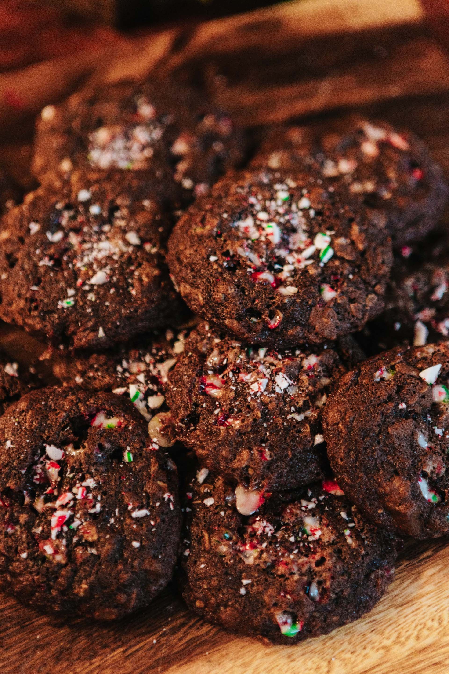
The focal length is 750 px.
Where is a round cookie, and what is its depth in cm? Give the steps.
Pixel: (279, 259)
Edges: (171, 238), (385, 281)
Apparent size = sqrt((385 - 171)^2 + (281 - 238)^2) = 218 px
Actual size: about 6.8 cm
Distance = focal length * actual size / apparent size = 750 * 6.8 / 218 = 23.4 cm
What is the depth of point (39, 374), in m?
0.26
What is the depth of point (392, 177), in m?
0.27
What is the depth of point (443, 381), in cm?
22.6
